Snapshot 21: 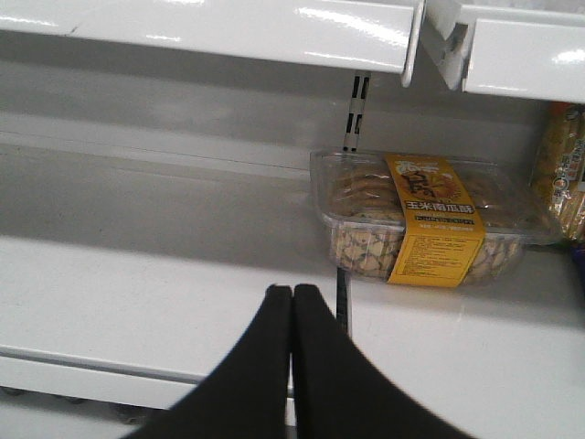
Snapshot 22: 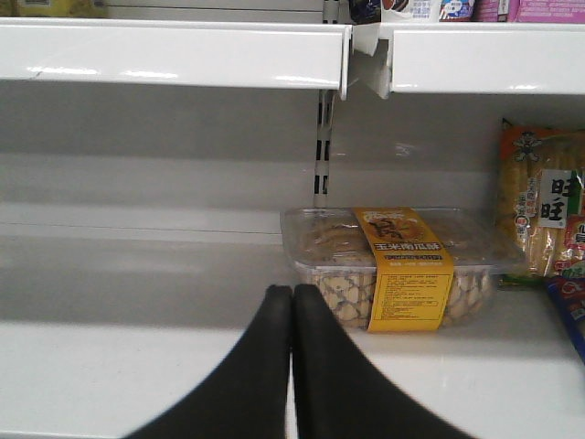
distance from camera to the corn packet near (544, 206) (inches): 21.8
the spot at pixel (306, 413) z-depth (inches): 3.0
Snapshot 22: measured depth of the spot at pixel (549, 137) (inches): 21.9
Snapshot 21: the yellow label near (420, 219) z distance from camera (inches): 17.1
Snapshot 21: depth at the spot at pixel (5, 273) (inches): 17.8
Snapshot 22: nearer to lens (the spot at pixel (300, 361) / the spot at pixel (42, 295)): spot at pixel (300, 361)
